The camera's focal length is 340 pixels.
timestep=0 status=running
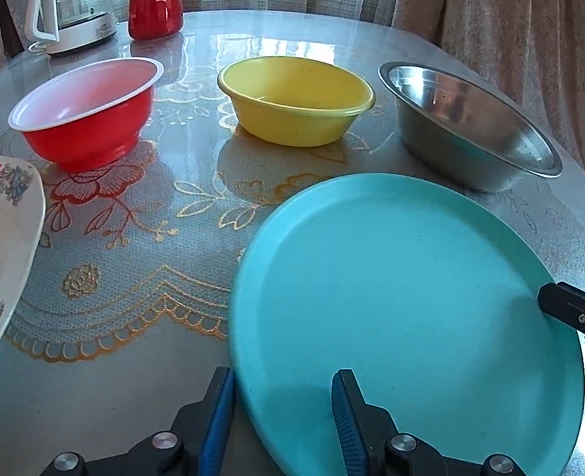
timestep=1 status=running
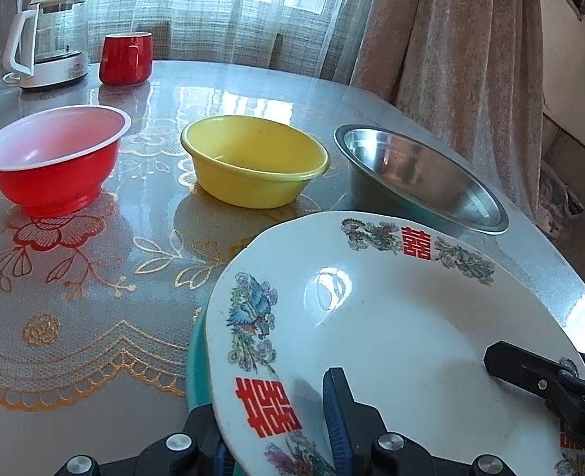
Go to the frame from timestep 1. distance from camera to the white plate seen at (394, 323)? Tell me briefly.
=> The depth is 0.173 meters.
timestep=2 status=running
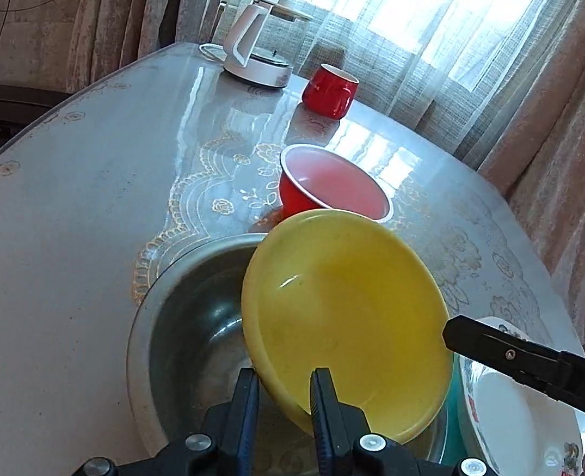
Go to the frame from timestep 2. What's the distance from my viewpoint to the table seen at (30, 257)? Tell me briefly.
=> Looks like 0.182 meters.
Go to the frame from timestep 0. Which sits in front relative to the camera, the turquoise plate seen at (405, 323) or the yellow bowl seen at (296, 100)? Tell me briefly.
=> The turquoise plate is nearer.
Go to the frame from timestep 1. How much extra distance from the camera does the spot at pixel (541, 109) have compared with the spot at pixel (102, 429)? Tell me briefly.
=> The gap is 0.906 meters.
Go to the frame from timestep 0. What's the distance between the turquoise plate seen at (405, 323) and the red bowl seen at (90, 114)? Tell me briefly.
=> That's roughly 0.203 meters.
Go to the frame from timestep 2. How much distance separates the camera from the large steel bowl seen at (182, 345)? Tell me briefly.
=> That's 0.160 meters.
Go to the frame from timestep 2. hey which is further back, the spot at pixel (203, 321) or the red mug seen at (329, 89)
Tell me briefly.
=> The more distant is the red mug seen at (329, 89).
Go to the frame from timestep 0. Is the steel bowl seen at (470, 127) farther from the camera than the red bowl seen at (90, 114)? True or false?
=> true
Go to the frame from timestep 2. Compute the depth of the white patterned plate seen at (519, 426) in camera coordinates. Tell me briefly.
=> The camera is 0.232 meters from the white patterned plate seen at (519, 426).
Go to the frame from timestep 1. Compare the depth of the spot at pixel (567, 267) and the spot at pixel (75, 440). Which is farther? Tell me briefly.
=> The spot at pixel (567, 267) is deeper.
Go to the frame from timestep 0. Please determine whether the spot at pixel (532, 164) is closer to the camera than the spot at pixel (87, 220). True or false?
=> false
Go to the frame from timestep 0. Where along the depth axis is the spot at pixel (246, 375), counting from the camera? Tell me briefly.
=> 0.116 meters from the camera.
